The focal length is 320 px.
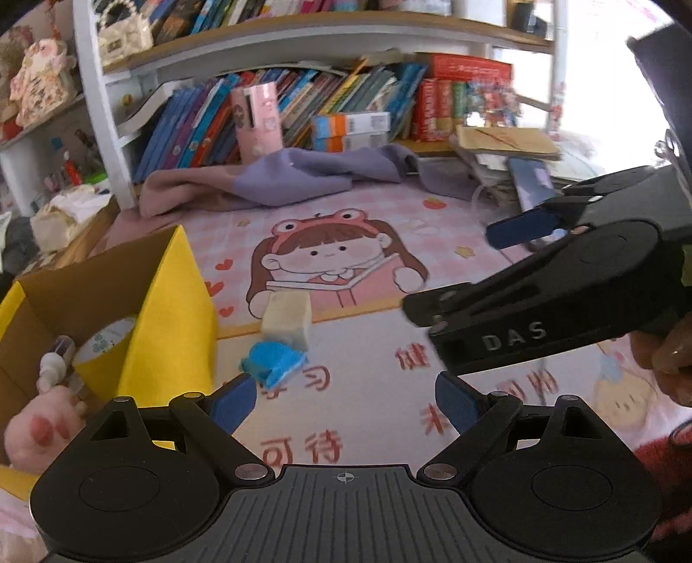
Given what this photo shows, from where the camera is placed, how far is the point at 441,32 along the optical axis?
19.28 inches

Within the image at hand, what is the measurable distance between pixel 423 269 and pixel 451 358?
0.26m

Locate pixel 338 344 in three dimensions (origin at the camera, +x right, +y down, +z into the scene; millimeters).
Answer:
(-8, 41, 289)

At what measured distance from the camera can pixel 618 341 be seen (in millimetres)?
262

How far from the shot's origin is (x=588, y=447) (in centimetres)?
5.6

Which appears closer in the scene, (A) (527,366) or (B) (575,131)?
(A) (527,366)

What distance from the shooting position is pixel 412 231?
42.6 cm

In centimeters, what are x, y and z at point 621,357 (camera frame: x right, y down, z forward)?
(29.1, 6.2, 24.6)

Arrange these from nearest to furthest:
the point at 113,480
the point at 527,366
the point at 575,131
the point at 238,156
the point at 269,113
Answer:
the point at 113,480
the point at 527,366
the point at 269,113
the point at 238,156
the point at 575,131

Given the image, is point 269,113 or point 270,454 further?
point 269,113

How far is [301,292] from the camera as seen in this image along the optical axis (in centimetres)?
30.2

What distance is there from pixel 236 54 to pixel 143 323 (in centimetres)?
71.3

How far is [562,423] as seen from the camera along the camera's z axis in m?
0.07

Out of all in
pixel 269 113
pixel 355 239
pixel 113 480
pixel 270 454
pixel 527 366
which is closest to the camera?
pixel 113 480

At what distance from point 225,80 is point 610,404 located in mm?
757

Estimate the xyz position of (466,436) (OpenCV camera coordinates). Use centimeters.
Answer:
(3.0, 3.4, 7.2)

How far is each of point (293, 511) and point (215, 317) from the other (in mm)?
286

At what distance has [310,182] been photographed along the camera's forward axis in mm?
494

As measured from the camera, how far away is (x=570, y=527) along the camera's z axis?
0.04 metres

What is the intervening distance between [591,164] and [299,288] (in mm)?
580

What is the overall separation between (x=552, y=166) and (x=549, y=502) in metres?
0.54

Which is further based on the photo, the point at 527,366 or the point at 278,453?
the point at 527,366

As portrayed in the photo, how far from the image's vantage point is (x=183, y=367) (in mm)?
203
